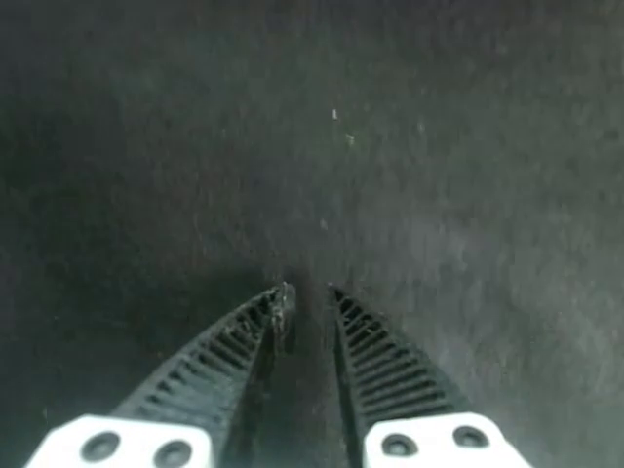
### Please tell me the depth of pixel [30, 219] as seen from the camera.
144 mm

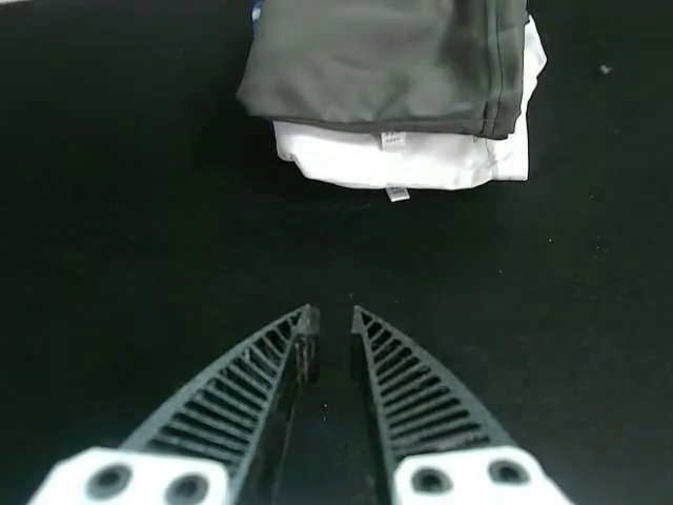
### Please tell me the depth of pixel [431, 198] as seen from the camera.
324 mm

